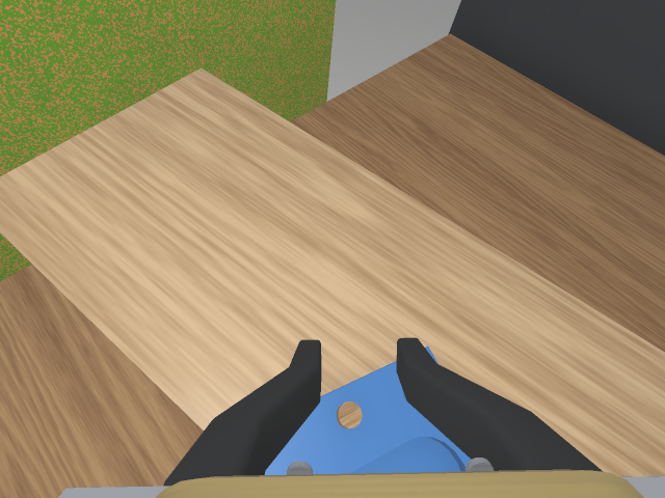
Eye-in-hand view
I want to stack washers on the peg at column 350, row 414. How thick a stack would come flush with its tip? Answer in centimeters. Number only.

0.9

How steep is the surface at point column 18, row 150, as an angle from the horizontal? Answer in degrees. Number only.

90

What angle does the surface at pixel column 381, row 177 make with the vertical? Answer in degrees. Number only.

87

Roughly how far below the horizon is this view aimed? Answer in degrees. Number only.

60

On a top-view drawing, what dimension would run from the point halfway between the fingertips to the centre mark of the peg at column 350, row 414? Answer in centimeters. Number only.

1.9

